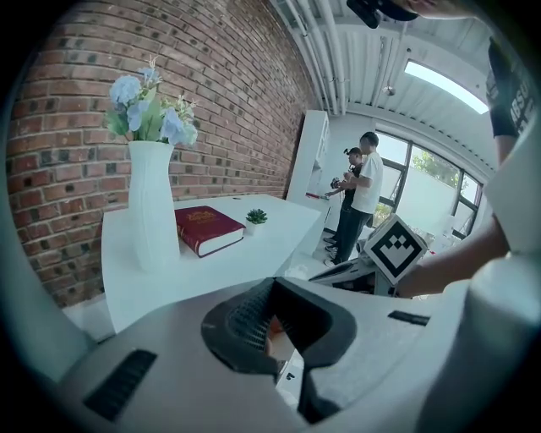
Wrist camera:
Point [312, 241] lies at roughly 1.7 m from the camera.
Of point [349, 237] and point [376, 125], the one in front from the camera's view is point [349, 237].
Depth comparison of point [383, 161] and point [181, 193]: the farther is point [383, 161].
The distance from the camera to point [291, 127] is 1.3 m.
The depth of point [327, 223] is 2.8 m.
